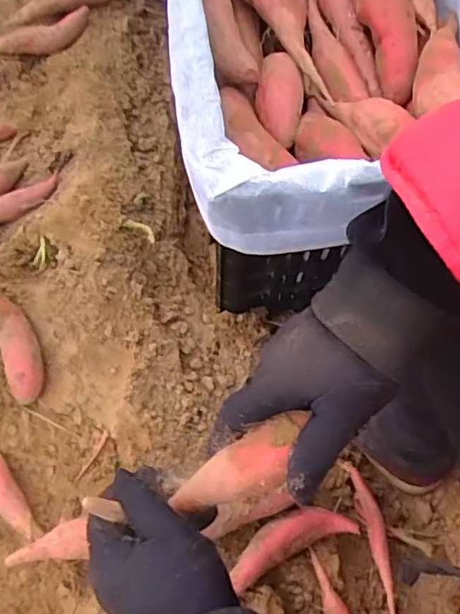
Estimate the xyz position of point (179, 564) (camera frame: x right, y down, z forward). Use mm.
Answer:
(-26, 134, 289)

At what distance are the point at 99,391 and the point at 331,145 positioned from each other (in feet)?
1.162

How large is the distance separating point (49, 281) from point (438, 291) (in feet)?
1.587

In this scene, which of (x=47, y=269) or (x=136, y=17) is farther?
(x=136, y=17)

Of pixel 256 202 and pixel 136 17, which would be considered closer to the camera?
pixel 256 202

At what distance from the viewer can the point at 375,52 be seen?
651mm

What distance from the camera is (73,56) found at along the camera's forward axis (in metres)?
0.780

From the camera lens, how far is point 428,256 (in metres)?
0.268

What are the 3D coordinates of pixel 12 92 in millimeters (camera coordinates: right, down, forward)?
(-302, -298, 789)

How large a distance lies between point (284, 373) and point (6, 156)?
0.608 meters

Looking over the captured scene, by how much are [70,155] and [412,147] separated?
20.23 inches

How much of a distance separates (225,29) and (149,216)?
0.229 m

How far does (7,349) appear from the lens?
1.997 ft

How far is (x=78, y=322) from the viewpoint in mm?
626

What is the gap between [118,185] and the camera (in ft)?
2.228

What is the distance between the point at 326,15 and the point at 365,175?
1.124 ft

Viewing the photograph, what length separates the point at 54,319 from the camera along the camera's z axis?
632 mm

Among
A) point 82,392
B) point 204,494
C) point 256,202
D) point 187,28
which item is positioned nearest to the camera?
point 204,494

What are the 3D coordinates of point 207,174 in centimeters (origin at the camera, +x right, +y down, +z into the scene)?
(-1.8, -10.8, 46.0)

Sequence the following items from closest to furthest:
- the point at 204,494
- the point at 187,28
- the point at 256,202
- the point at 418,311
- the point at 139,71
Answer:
the point at 418,311 → the point at 204,494 → the point at 256,202 → the point at 187,28 → the point at 139,71

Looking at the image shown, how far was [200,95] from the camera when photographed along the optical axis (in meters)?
0.496

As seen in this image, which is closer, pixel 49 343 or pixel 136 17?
pixel 49 343

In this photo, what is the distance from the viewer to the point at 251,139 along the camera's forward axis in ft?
1.775
